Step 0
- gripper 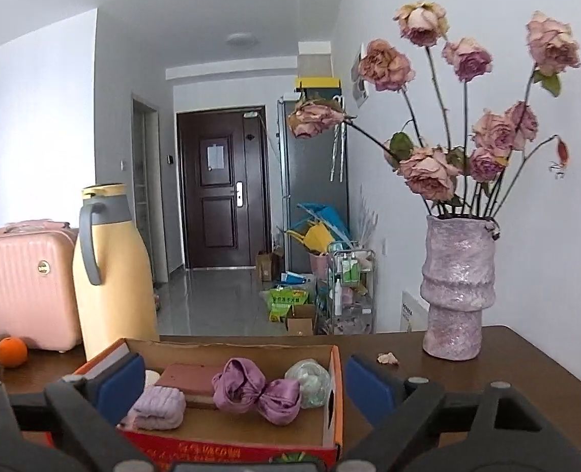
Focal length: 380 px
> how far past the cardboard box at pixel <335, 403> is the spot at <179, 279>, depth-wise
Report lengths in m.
4.18
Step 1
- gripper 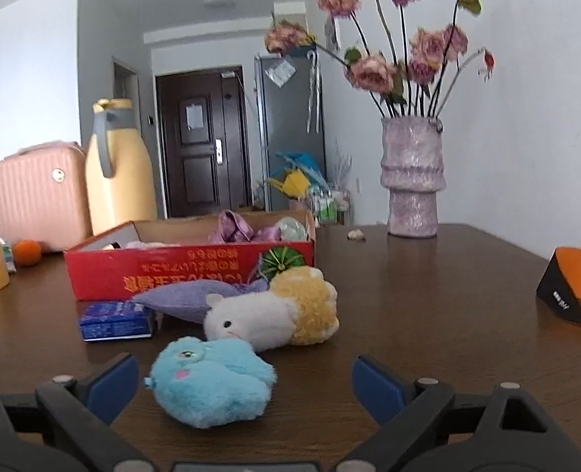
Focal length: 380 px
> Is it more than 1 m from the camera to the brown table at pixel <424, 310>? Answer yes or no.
No.
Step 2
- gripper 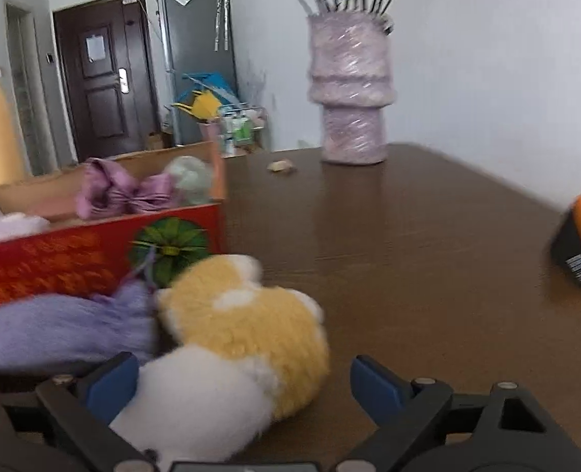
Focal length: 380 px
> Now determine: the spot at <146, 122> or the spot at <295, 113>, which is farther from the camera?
spot at <146, 122>
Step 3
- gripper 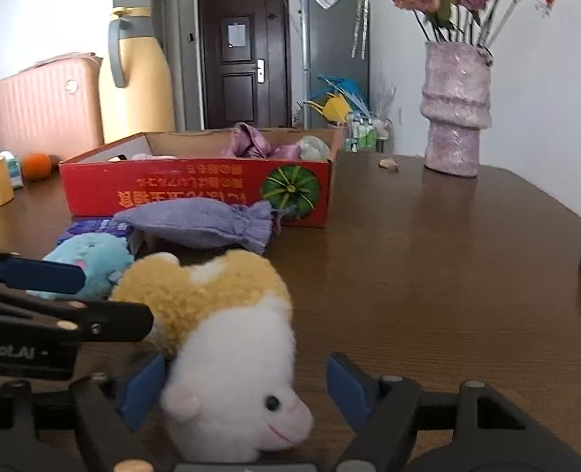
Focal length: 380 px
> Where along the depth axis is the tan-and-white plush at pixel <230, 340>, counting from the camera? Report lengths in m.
0.15
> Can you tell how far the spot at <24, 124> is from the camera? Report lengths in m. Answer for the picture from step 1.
2.56
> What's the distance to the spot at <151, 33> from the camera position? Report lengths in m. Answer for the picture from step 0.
3.21
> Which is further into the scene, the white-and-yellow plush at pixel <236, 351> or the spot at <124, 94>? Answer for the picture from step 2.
spot at <124, 94>
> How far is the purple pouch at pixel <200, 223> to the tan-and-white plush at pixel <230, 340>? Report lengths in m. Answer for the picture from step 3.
0.17
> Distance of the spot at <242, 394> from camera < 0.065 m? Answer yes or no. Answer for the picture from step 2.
No.
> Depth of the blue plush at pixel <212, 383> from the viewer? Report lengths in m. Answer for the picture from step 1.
0.22
